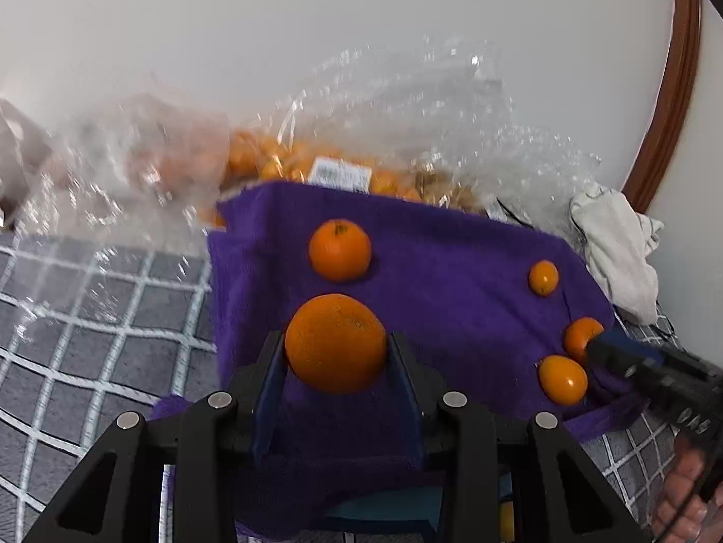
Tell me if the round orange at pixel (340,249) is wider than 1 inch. Yep
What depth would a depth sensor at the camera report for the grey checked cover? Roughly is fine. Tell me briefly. It's roughly 6 inches from the lens.
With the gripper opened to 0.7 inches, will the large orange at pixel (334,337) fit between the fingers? Nope
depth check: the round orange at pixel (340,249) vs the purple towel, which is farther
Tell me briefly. That would be the purple towel.
